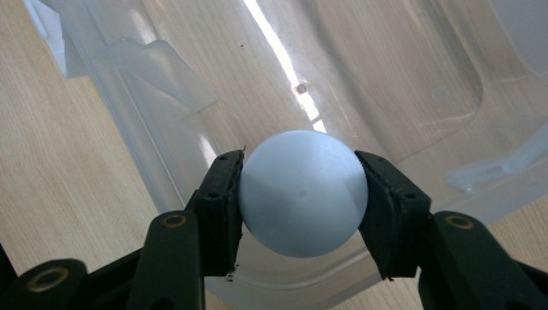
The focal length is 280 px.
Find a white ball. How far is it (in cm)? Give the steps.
Position in the image: (303, 182)
Edge pixels: (239, 193), (367, 193)
Size in pixels = 367 - 239 = 128 px
Actual size ≈ 3.9 cm
Distance from the camera = focal length · actual size / size in pixels = 280 · 3.9 / 128 = 8.5 cm
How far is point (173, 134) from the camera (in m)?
0.185
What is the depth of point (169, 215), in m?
0.071
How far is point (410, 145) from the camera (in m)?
0.184
